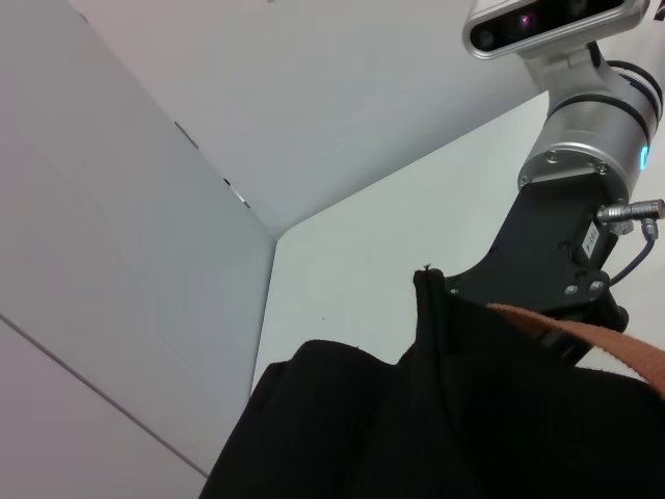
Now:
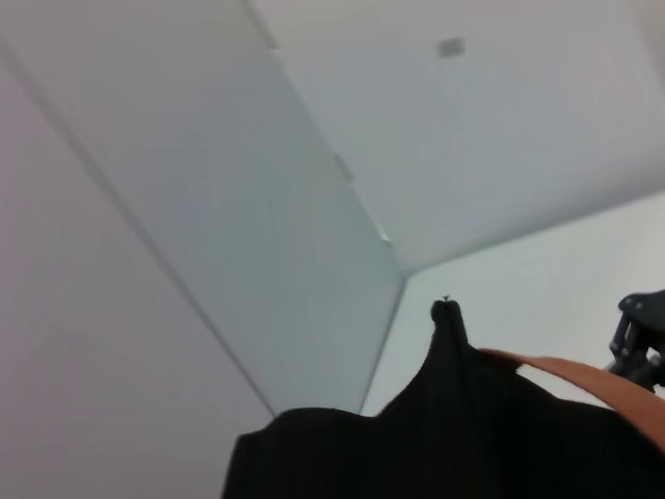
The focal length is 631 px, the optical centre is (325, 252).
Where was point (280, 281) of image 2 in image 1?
[132, 280]
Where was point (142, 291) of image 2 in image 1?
out of view
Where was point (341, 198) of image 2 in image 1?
[188, 169]
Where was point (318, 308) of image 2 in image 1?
[183, 298]
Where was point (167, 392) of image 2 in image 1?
[14, 449]
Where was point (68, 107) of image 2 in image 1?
out of view
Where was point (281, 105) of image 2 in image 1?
[95, 78]
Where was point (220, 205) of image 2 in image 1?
[40, 212]
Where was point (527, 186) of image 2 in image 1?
[377, 126]
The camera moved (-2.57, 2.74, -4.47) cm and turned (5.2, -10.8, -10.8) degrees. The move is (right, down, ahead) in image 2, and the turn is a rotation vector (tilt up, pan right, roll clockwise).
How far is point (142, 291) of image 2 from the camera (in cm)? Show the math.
Match in image 1: out of view, so can't triangulate
Depth by eye ≈ 48.7 cm
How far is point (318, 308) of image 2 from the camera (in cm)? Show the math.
Match in image 1: (183, 298)
Lens distortion: small
With the camera's turn undone = (183, 298) rotated by (-5.2, 10.8, 10.8) degrees = (292, 338)
Disparity in y = 338 − 308 = 30 px
Pixels from centre = 338 − 252 = 86 px
Depth = (focal length × move down − pixels from centre × move ahead) ÷ disparity = (631 × 2.74 − 86 × (-4.47)) ÷ 30 = (1728.94 − (-384.42)) ÷ 30 = 2113.36 ÷ 30 = 70.4 cm
